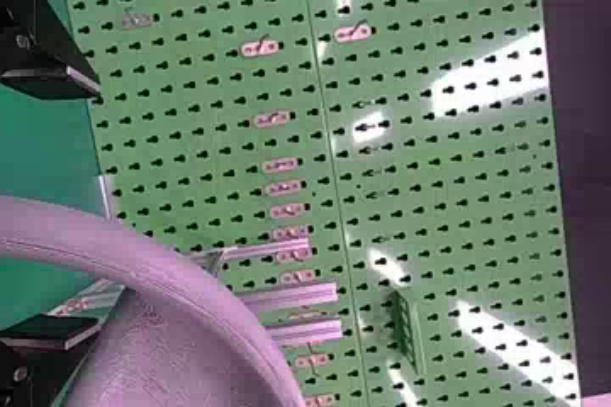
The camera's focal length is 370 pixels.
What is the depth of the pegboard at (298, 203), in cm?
82.6
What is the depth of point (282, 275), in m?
0.821
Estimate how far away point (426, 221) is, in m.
0.818
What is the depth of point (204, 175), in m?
0.799
